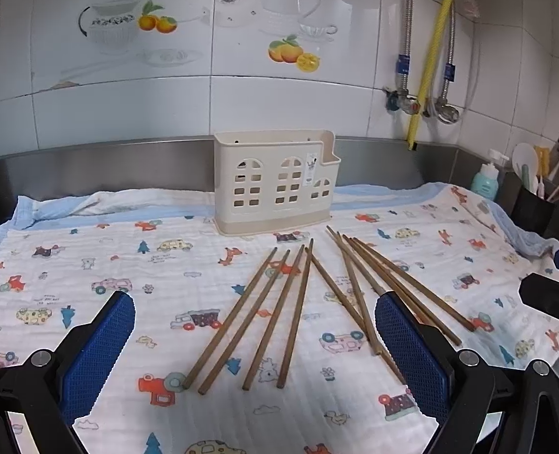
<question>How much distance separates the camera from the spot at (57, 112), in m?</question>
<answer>0.386</answer>
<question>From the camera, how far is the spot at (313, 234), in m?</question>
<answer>0.466</answer>
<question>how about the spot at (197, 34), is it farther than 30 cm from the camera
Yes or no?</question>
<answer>Yes</answer>
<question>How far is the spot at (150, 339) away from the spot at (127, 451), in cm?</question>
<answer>12.3</answer>
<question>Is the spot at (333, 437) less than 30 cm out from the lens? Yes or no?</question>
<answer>Yes</answer>
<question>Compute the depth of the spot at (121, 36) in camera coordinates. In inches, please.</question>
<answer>14.3</answer>
